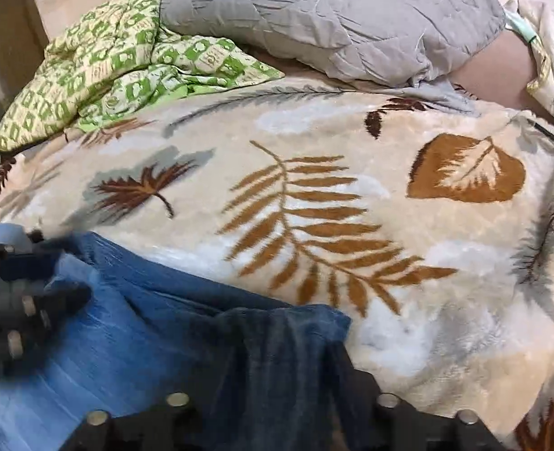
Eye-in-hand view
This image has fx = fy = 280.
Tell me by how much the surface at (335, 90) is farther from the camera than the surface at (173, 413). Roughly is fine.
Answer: Roughly 11 inches farther from the camera.
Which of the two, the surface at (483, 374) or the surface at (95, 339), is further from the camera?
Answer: That's the surface at (95, 339).
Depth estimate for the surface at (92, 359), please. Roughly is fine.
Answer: The depth is 4 inches.
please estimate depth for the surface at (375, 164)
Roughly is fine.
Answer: Roughly 9 inches from the viewpoint.
